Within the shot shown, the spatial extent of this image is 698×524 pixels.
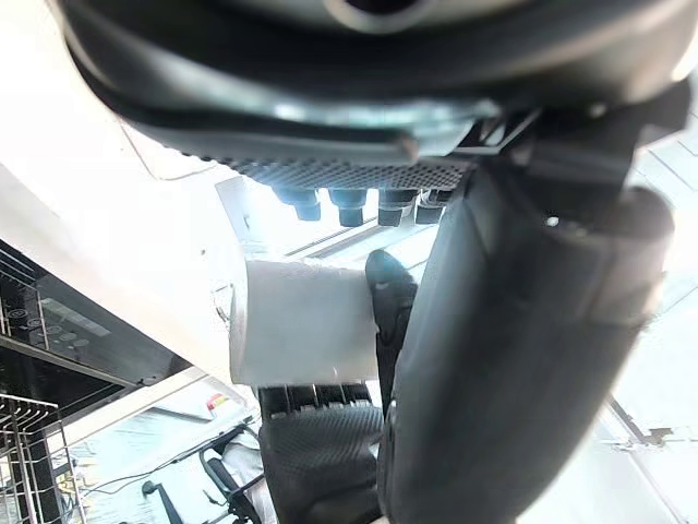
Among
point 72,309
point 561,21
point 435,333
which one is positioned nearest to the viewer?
point 561,21

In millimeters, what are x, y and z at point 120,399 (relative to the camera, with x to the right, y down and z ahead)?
(-436, 218, 580)

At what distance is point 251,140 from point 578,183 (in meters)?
0.049

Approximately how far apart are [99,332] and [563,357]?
503 mm

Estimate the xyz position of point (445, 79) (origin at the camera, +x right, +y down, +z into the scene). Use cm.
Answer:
(1.0, -2.5, 4.2)

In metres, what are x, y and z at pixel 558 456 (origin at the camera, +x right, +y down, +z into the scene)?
(0.034, 0.031, 0.056)

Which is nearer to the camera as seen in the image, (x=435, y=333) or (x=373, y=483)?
(x=435, y=333)

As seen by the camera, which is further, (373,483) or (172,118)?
(373,483)

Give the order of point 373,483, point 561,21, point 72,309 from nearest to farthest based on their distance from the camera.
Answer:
point 561,21 < point 373,483 < point 72,309

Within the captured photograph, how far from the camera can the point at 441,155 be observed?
56 mm

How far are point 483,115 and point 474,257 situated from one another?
0.82 inches

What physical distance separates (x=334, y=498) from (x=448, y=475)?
4.16 inches

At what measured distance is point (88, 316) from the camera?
0.367 m

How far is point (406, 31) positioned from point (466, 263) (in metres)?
0.033

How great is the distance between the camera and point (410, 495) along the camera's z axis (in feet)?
0.238

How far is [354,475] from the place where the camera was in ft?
0.489

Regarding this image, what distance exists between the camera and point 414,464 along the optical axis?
70mm

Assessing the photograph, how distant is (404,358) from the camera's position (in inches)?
2.92

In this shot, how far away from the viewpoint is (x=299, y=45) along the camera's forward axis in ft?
0.131

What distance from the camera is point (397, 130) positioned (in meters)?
0.049

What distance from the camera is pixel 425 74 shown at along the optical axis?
0.136 feet

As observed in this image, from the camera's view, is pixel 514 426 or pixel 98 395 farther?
pixel 98 395
